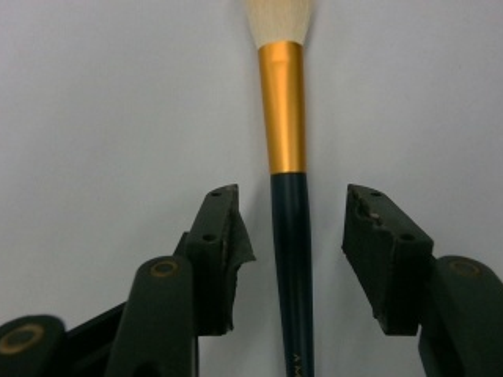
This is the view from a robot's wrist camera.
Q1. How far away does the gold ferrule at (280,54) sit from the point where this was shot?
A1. 11.8 centimeters, roughly.

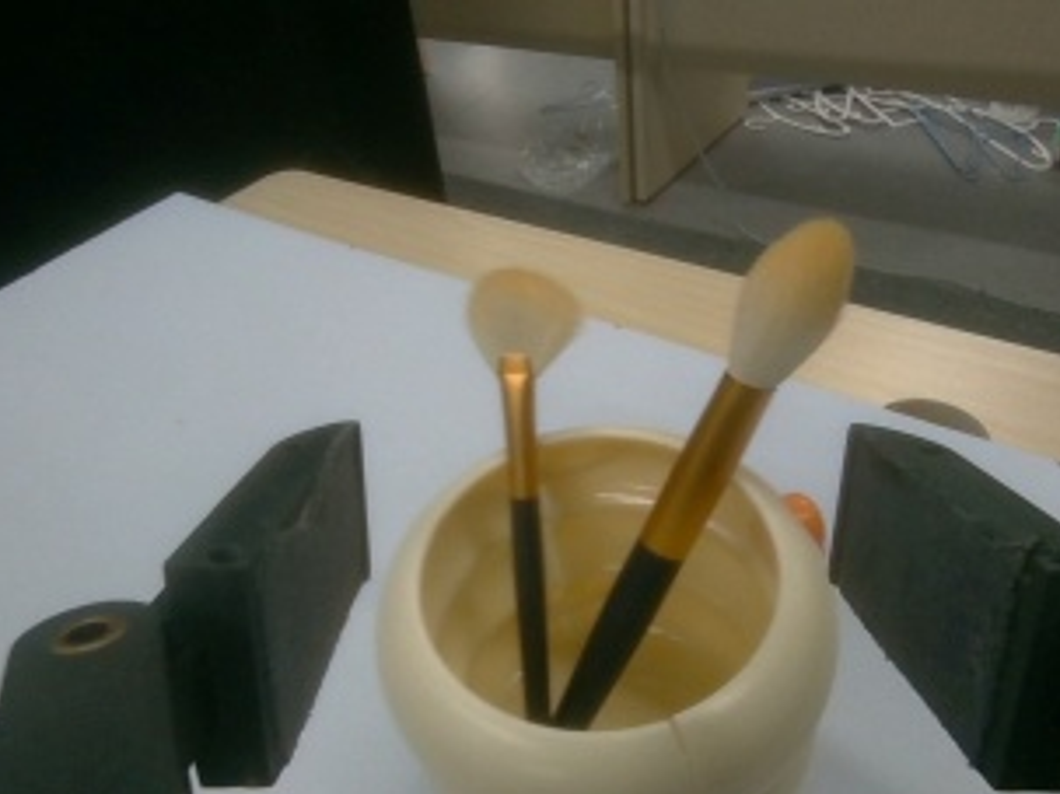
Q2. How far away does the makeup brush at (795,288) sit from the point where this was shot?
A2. 15.3 centimeters, roughly.

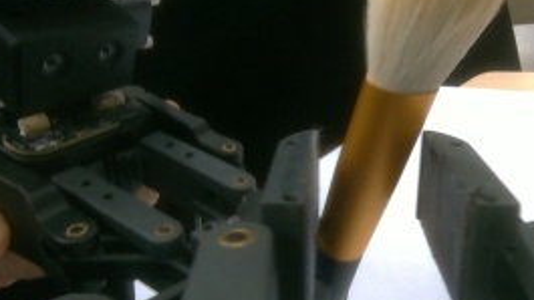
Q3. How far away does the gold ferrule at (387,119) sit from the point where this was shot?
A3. 8.4 centimeters, roughly.

